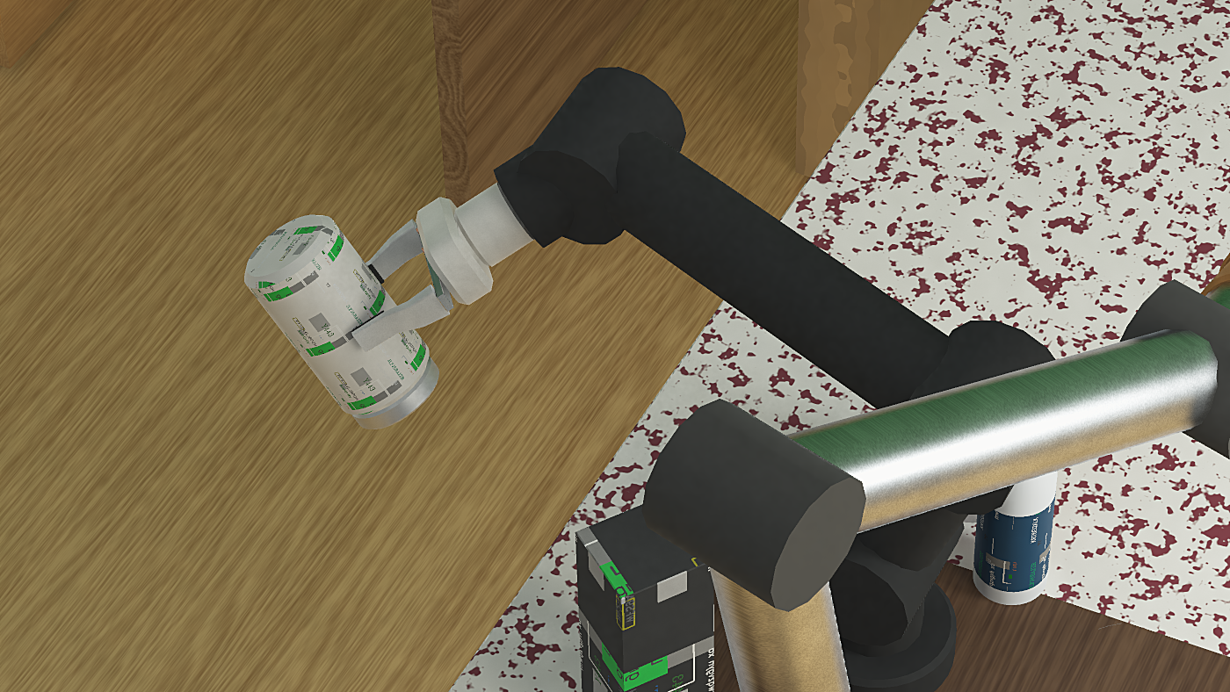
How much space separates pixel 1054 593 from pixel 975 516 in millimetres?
86

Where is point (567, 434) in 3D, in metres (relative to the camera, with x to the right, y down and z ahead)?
(-0.047, 0.086, 3.825)

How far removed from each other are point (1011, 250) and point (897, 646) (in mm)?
440

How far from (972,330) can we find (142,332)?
1545mm

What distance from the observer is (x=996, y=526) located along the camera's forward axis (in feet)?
9.026

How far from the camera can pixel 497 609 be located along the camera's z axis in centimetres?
367.8

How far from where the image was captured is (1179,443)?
2.911 metres

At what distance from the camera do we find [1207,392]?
2.309 metres

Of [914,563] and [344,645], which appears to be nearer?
[914,563]

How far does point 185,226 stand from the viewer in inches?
158.62

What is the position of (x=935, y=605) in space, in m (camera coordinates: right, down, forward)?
(0.227, 0.184, 2.765)

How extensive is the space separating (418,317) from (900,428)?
2.314 ft

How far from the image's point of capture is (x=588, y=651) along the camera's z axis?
268.7 centimetres

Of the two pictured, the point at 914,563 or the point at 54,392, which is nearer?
the point at 914,563

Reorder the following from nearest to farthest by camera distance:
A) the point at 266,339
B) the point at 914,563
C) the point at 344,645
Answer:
the point at 914,563, the point at 344,645, the point at 266,339

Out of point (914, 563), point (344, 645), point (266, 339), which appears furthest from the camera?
point (266, 339)

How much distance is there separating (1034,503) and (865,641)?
15.5 centimetres

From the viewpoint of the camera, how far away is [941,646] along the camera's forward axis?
2.740 metres

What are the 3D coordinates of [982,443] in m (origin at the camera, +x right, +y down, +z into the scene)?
(0.202, 0.053, 2.147)

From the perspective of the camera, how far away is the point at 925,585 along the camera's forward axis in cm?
267.6

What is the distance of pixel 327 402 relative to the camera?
3.859m

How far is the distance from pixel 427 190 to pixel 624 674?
1.492m
